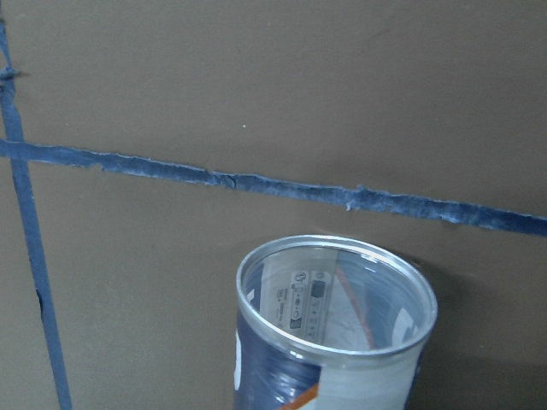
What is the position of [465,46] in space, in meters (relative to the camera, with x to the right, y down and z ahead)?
(0.071, -0.060, 0.147)

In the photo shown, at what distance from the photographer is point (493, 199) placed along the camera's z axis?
0.166m

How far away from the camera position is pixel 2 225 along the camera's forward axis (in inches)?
8.67

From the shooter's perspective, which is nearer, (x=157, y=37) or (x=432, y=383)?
(x=157, y=37)

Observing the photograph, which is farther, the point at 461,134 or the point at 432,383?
the point at 432,383

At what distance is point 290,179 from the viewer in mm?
179

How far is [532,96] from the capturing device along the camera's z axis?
5.89 inches

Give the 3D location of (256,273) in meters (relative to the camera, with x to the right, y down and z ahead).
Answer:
(-0.007, 0.030, 0.175)

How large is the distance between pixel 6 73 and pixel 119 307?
13.3cm

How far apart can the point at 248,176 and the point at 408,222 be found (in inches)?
2.95

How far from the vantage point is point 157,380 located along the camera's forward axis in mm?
245

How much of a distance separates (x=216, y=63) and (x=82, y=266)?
136 millimetres

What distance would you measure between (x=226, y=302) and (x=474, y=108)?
0.487 ft

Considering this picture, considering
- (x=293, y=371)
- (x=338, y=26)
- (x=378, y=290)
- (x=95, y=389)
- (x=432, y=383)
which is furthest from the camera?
(x=95, y=389)

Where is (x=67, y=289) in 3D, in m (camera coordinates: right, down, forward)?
(-0.119, 0.048, 0.229)

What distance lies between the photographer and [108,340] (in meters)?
0.239

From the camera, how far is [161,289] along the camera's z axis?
21.7cm

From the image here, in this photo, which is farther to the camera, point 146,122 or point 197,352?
point 197,352

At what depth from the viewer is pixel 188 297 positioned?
216 mm

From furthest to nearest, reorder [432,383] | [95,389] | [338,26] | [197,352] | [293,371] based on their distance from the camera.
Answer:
[95,389] > [197,352] > [432,383] > [338,26] > [293,371]

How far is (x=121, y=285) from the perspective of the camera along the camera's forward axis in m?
0.221

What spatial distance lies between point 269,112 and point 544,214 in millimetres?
123

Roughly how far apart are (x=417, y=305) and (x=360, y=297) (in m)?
0.029
